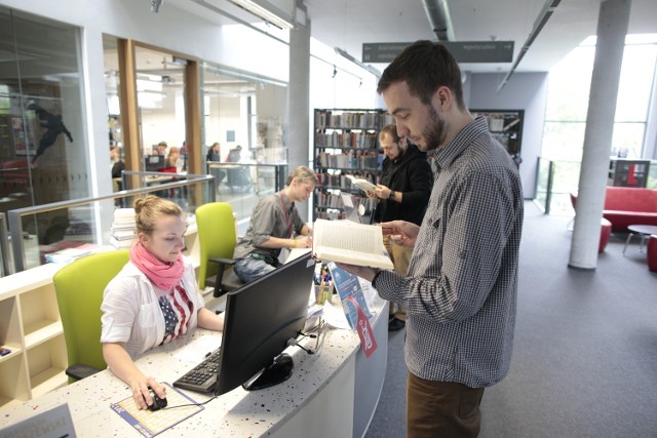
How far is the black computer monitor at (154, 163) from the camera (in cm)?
685.0
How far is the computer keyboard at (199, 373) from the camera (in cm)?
157.8
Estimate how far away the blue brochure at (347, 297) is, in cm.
190.9
